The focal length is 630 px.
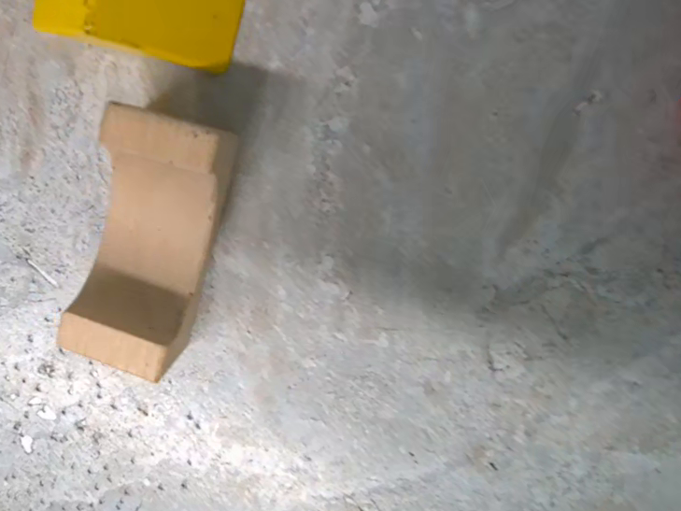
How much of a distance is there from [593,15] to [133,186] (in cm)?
11.2

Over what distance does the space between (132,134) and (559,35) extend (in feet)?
0.333

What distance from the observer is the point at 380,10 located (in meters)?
0.169

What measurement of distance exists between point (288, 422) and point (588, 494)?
0.076 metres

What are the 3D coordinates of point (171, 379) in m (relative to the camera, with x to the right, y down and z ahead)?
(-0.049, 0.034, 0.179)

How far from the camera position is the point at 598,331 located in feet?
0.600

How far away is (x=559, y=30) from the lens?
0.566 feet

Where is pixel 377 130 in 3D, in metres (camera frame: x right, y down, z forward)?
(0.007, -0.029, 0.173)

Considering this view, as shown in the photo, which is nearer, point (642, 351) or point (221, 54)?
point (221, 54)

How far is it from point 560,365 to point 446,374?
0.026 m

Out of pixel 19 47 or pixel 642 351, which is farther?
pixel 642 351

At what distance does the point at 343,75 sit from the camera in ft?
0.559

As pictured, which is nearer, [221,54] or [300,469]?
[221,54]

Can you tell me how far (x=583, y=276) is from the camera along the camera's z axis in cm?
18.1

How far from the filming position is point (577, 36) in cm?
17.3

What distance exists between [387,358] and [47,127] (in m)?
0.112

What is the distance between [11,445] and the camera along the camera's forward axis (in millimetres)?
180

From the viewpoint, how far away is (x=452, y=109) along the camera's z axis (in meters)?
0.173

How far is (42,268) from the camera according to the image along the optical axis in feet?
0.566

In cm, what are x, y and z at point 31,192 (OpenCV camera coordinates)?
(-8.9, -1.8, 17.0)

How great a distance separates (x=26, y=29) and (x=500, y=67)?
0.123m
